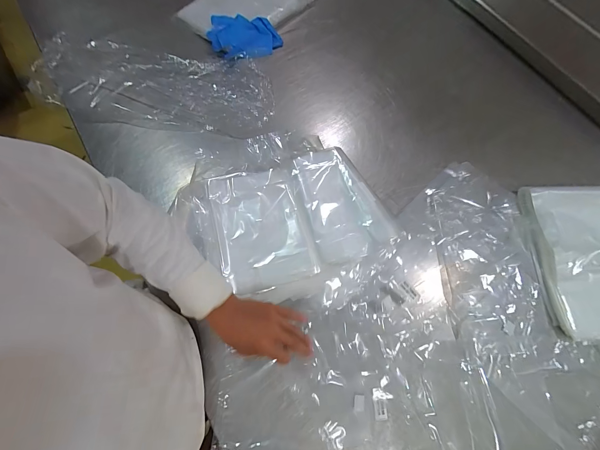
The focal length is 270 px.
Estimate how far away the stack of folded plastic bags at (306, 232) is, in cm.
52.5
